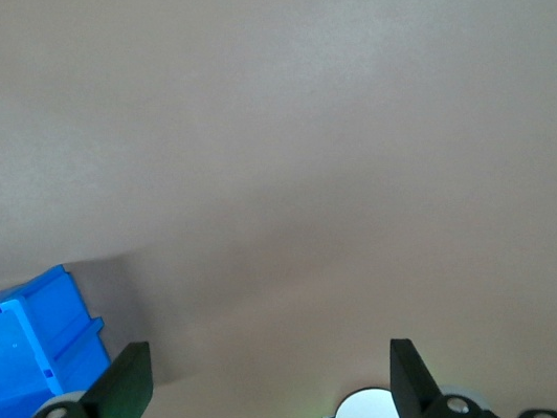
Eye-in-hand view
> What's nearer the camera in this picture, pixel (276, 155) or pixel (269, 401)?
Pixel (276, 155).
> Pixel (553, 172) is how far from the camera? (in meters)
0.632 meters.
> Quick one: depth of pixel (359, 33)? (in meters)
0.604 meters.
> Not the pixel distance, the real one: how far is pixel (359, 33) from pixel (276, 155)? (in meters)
0.228 meters.
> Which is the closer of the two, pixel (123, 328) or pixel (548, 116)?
Pixel (548, 116).
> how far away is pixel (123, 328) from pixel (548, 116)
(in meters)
0.817 meters.
